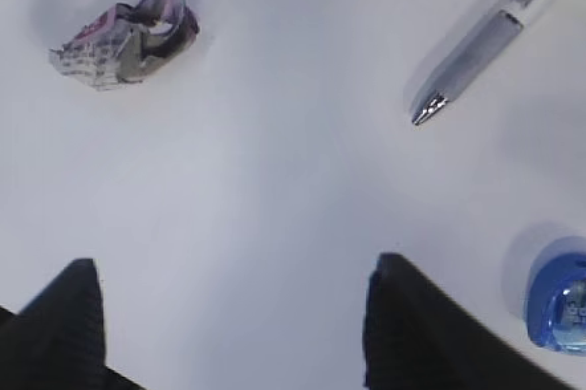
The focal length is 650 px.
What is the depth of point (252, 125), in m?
0.282
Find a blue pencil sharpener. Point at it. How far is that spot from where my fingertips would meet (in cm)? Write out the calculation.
Where the fingertips would meet: pixel (229, 274), depth ≈ 12.1 cm
Blue pencil sharpener: pixel (580, 303), depth ≈ 26.6 cm
Ahead = object depth − fingertip depth = 26.6 − 12.1 = 14.5 cm
Right of the fingertips ≈ 14.1 cm
Down from the fingertips ≈ 4.1 cm
Distance = √(ahead² + right² + down²) = √(14.5² + 14.1² + 4.1²) = 20.6 cm
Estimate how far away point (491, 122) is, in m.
0.273
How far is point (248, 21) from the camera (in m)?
0.273
